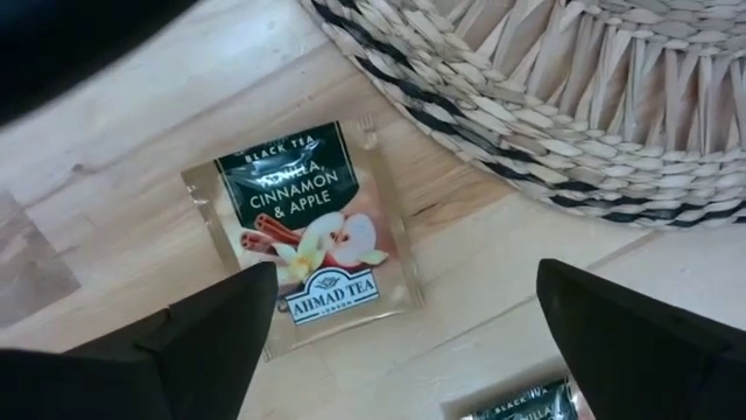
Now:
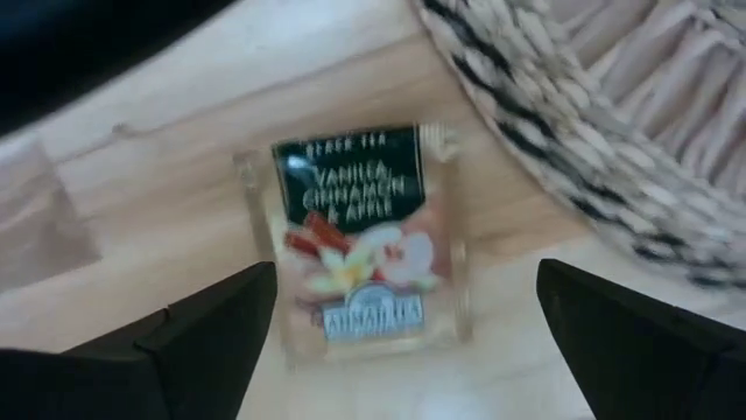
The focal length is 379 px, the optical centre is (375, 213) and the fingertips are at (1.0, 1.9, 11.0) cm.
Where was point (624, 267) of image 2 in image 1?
[549, 218]
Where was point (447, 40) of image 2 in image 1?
[349, 45]
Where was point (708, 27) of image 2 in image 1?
[570, 1]
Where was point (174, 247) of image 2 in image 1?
[145, 266]
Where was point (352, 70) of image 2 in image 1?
[273, 84]
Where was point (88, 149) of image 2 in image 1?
[52, 190]
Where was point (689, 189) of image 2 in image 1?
[586, 140]
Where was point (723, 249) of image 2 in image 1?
[628, 187]
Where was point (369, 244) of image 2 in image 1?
[317, 233]
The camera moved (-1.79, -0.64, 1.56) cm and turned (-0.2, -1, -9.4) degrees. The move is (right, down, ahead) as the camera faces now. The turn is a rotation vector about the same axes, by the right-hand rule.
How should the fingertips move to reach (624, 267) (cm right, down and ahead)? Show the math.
Same point in image 1: (549, 218)
Lens distortion: small
With the camera's turn undone = (549, 218) rotated by (0.2, 1, 9.4) degrees = (554, 246)
Parallax in x = 554 - 624 = -70 px
Pixels from centre = 554 - 375 = 179 px
Depth = (focal length · move right - pixels from centre · move ahead) / parallax = (379 · (-1.79) - 179 · 1.56) / (-70) = (-678.41 - 279.24) / (-70) = -957.65 / (-70) = 13.7 cm
Right of the camera = (x - centre x) · depth / focal length = (624 - 375) · 13.7 / 379 = 9.0 cm
Down from the camera = (y - centre y) · depth / focal length = (267 - 213) · 13.7 / 379 = 2.0 cm
From the fingertips = (right, down, depth) - fingertips = (9.0, 2.0, 13.7) - (1.0, 1.9, 11.0) = (8.0, 0.1, 2.7) cm
Between the fingers? no
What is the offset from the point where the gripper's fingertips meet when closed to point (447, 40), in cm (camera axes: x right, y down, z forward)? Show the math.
Same point in image 1: (349, 45)
Lens distortion: small
With the camera's turn undone = (349, 45) rotated by (0.2, 1, 9.4) degrees = (383, 42)
Parallax in x = 383 - 447 = -64 px
Pixels from centre = 383 - 375 = 8 px
Depth = (focal length · move right - pixels from centre · move ahead) / parallax = (379 · (-1.79) - 8 · 1.56) / (-64) = (-678.41 - 12.48) / (-64) = -690.89 / (-64) = 10.8 cm
Right of the camera = (x - centre x) · depth / focal length = (447 - 375) · 10.8 / 379 = 2.1 cm
Down from the camera = (y - centre y) · depth / focal length = (40 - 213) · 10.8 / 379 = -4.9 cm
From the fingertips = (right, down, depth) - fingertips = (2.1, -4.9, 10.8) - (1.0, 1.9, 11.0) = (1.1, -6.8, -0.2) cm
Between the fingers? no
